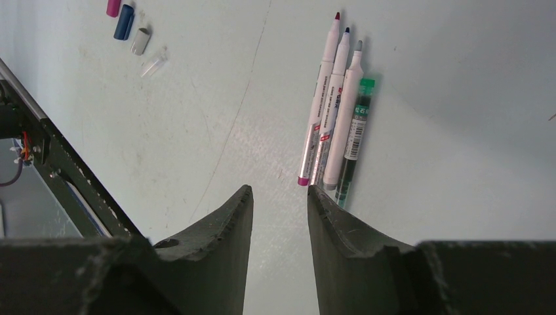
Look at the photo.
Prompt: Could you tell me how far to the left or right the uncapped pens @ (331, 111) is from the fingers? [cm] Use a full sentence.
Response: Centering the tool tip on the uncapped pens @ (331, 111) calls for a sideways translation of 3.9 cm right.

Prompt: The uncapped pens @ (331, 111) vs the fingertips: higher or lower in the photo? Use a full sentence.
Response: The uncapped pens @ (331, 111) is higher in the photo.

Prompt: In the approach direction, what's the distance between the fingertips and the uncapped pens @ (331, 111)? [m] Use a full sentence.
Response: The forward offset of the uncapped pens @ (331, 111) from the gripper's fingertips along the gripper's pointing direction is 0.079 m.

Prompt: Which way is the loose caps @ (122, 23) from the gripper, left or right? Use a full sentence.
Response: The loose caps @ (122, 23) is positioned to the gripper's left.

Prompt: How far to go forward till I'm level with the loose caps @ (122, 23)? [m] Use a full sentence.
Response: The along-axis distance from the fingertips to the loose caps @ (122, 23) works out to 0.242 m.

